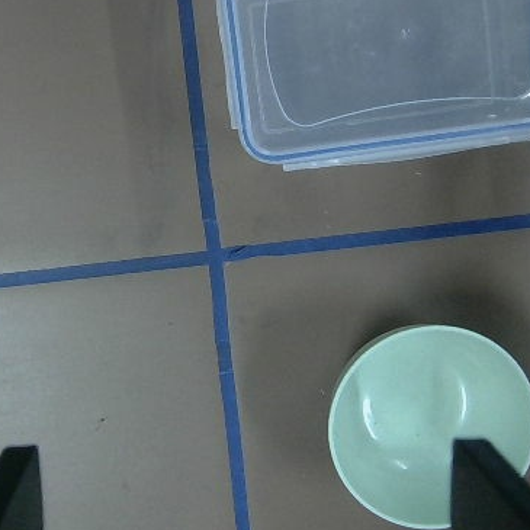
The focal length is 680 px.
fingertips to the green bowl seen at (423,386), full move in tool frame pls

right 6.0 in, down 4.0 in, forward 12.3 in

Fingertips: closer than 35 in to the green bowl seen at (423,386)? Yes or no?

yes

